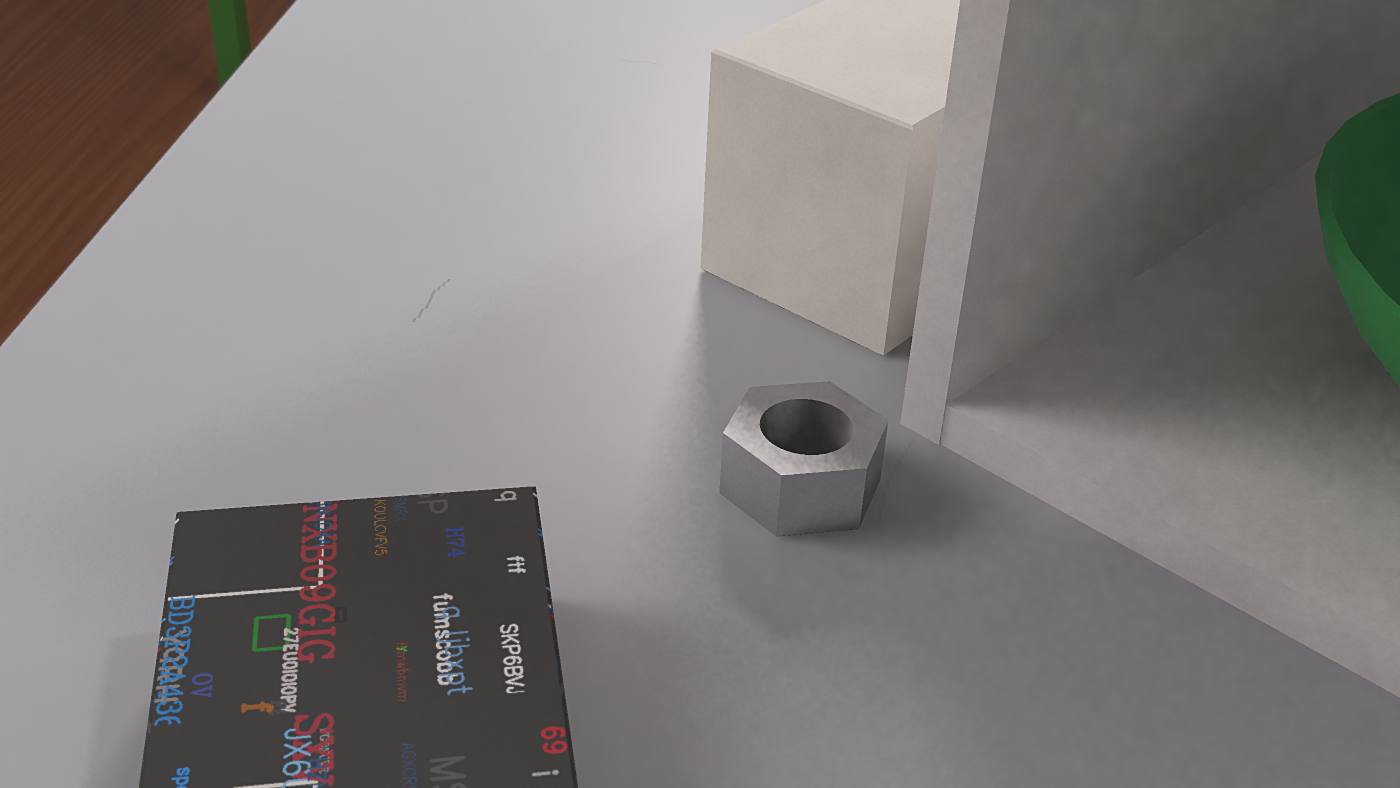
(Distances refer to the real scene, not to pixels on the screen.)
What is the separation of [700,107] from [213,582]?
10.89 inches

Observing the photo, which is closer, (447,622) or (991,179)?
(447,622)

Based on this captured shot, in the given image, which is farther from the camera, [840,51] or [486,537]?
[840,51]

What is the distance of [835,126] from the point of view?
0.39 metres

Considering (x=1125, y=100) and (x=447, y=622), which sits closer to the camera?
(x=447, y=622)

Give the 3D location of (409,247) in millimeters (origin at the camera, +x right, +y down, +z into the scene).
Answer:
(-79, -40, 444)

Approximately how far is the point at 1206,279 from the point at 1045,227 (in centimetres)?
7.5

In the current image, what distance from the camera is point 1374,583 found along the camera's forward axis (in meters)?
0.33

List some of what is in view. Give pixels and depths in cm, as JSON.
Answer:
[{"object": "nut", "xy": [799, 479], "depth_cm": 34.4}]

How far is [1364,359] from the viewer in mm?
398

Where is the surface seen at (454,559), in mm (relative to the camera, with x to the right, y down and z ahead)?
(-45, 30, 298)

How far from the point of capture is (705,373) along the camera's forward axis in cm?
40.1

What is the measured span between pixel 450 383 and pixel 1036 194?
0.471 ft

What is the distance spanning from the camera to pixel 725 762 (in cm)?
30.0

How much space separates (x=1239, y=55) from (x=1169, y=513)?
5.25 inches

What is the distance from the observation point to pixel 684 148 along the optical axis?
49.8 centimetres

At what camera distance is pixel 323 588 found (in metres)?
0.29

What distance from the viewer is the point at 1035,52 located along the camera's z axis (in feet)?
1.10
